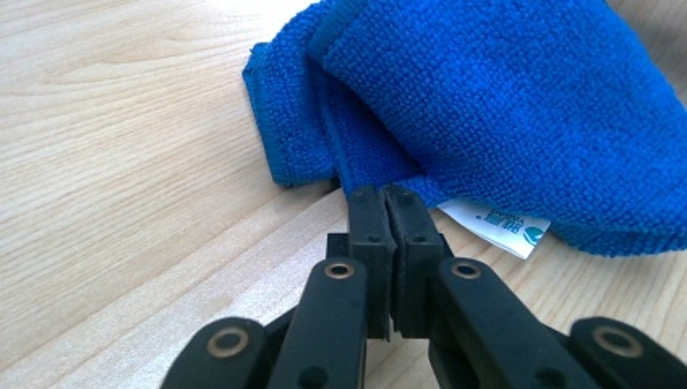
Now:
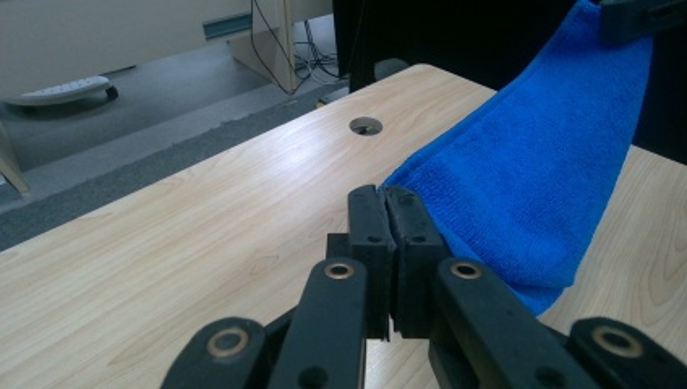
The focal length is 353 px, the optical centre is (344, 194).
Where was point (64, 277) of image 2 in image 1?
out of view
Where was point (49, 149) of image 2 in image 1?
out of view
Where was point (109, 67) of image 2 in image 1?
out of view
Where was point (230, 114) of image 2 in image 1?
out of view
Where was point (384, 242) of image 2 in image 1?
on the gripper
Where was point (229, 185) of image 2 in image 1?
out of view
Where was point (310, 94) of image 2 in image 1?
out of view
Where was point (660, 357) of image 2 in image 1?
on the gripper
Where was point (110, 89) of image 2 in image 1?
out of view
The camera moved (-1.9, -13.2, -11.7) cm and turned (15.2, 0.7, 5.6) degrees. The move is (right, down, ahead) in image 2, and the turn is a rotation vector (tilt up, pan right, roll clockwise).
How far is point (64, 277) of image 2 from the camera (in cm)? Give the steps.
Match in image 1: out of view, so can't triangulate
Estimated depth ≈ 32.3 cm
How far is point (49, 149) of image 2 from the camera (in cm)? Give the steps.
Match in image 1: out of view, so can't triangulate
Estimated depth ≈ 138.3 cm
